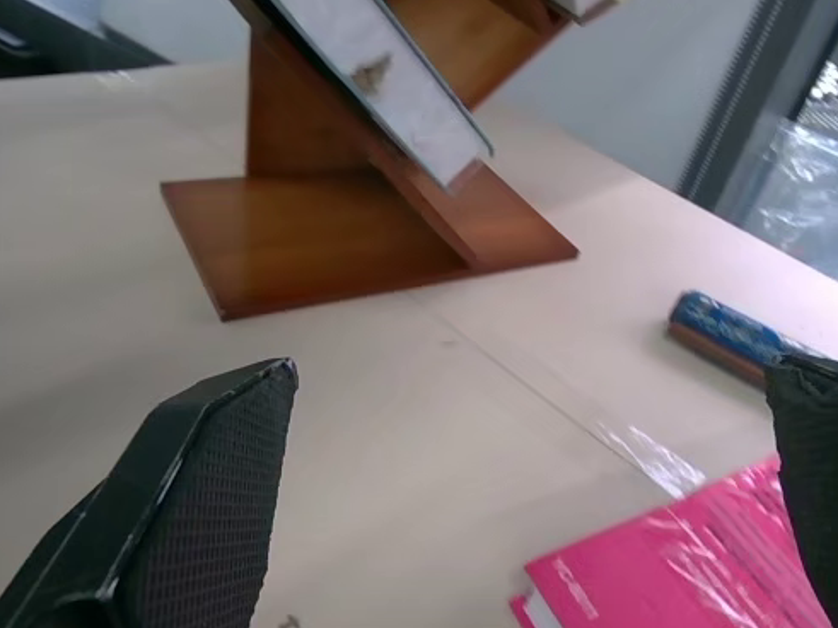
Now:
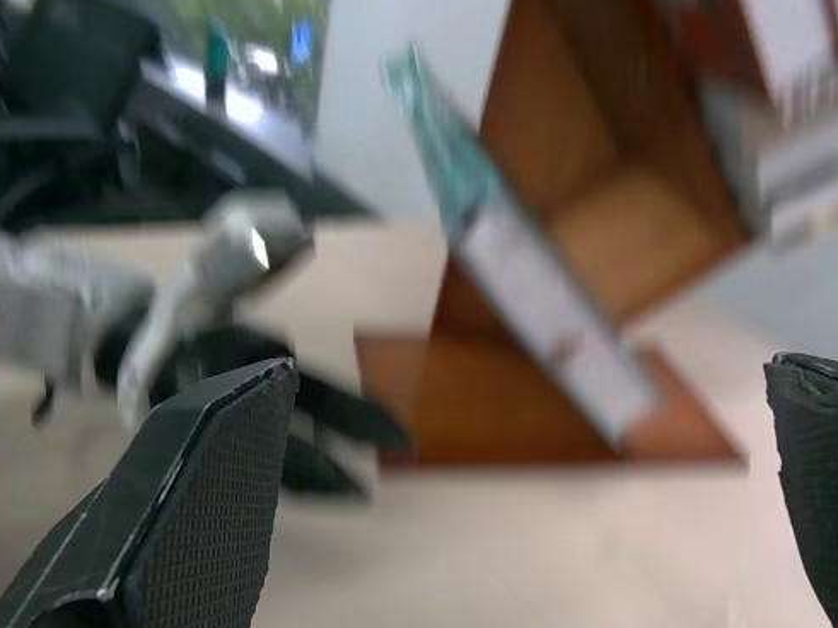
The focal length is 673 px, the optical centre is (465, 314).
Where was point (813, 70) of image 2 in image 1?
out of view
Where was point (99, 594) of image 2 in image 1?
on the gripper
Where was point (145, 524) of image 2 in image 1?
on the gripper
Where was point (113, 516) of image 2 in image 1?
on the gripper
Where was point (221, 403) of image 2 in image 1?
on the gripper
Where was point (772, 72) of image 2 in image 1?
out of view
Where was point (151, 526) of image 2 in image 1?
on the gripper
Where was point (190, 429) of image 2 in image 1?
on the gripper
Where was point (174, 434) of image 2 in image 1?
on the gripper
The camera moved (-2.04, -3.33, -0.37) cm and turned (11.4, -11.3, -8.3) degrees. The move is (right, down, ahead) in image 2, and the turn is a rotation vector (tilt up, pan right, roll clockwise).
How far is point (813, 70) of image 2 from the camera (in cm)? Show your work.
Same point in image 1: out of view, so can't triangulate
Estimated depth ≈ 26.8 cm
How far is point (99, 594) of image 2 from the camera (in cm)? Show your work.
Same point in image 1: it moves with the camera, so can't triangulate
Estimated depth ≈ 5.6 cm
